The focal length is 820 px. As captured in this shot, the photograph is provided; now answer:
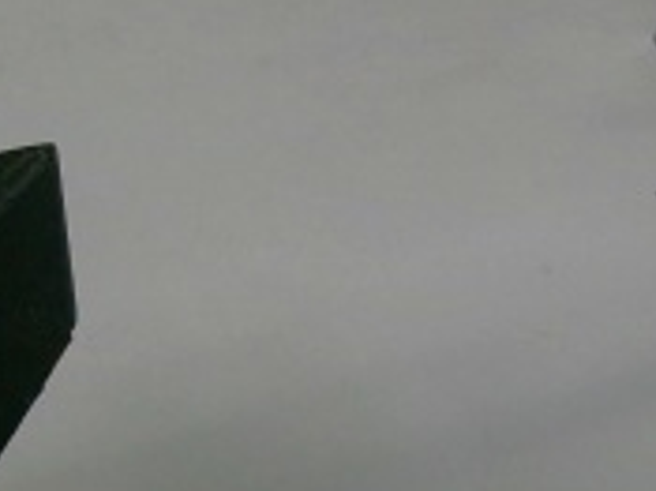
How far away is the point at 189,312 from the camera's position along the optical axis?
7.67 inches

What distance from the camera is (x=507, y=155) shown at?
0.233 meters

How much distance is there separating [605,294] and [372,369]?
0.211 ft

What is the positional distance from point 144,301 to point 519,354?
0.089 m

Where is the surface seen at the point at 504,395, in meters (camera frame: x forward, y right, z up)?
(0.187, 0.040, -0.034)

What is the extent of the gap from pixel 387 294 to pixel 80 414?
0.074 meters

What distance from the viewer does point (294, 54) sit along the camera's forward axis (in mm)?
253

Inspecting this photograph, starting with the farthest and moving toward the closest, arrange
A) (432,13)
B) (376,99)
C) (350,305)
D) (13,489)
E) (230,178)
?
1. (432,13)
2. (376,99)
3. (230,178)
4. (350,305)
5. (13,489)

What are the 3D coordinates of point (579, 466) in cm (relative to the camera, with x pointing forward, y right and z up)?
(17.8, 5.5, -4.8)

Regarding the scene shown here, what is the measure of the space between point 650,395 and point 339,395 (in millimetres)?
73

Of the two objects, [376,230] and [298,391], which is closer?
[298,391]

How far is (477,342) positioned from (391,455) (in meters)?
0.035

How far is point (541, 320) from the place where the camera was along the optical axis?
200 millimetres

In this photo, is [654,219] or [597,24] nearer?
[654,219]

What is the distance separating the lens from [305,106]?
239 millimetres

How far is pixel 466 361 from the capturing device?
191 mm

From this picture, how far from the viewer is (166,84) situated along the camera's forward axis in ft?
0.791

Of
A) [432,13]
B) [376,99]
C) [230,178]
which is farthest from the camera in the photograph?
[432,13]

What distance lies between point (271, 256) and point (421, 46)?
97mm

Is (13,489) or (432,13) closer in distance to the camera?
(13,489)

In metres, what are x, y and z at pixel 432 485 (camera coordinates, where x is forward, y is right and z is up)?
(0.174, 0.022, -0.050)

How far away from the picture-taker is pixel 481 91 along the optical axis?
0.815ft

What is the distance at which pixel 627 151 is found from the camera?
0.776 ft
